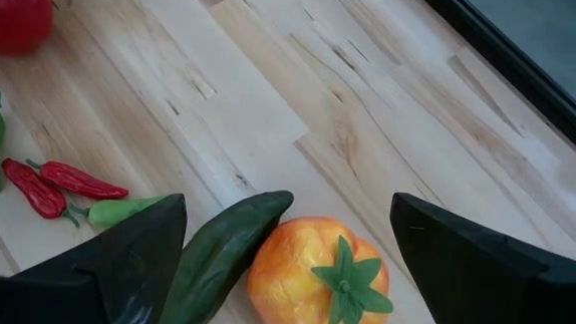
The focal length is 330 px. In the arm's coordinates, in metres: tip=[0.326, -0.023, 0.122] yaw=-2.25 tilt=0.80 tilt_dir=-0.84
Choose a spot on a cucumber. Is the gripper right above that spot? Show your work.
Cucumber: pixel (223, 252)
Spot straight below the gripper: (250, 252)
Error right in the image ≈ -0.017 m
Error up in the image ≈ -0.001 m
Image right, in the arm's axes = (cos(yaw), sin(yaw)) = (cos(-2.25), sin(-2.25)) = (-0.628, -0.778)
Image up, in the arm's axes = (-sin(yaw), cos(yaw)) = (0.778, -0.628)
Move = error right * image right + error up * image up = -0.017 * (-0.628, -0.778) + (-0.001) * (0.778, -0.628) = (0.010, 0.014) m
Target = tip + move = (0.326, -0.023) + (0.010, 0.014) = (0.336, -0.009) m
Distance to move = sqrt(0.010^2 + 0.014^2) = 0.017 m
Lined up (within 0.02 m)? 0.017 < 0.02, so yes
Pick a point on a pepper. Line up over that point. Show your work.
Pepper: pixel (321, 274)
Spot straight below the gripper: (250, 252)
Error right in the image ≈ 0.032 m
Error up in the image ≈ -0.015 m
Image right, in the arm's axes = (cos(yaw), sin(yaw)) = (cos(-2.25), sin(-2.25)) = (-0.628, -0.778)
Image up, in the arm's axes = (-sin(yaw), cos(yaw)) = (0.778, -0.628)
Move = error right * image right + error up * image up = 0.032 * (-0.628, -0.778) + (-0.015) * (0.778, -0.628) = (-0.032, -0.015) m
Target = tip + move = (0.326, -0.023) + (-0.032, -0.015) = (0.294, -0.038) m
Distance to move = sqrt((-0.032)^2 + (-0.015)^2) = 0.035 m
Already lined up (within 0.02 m)? 0.035 >= 0.02, so no
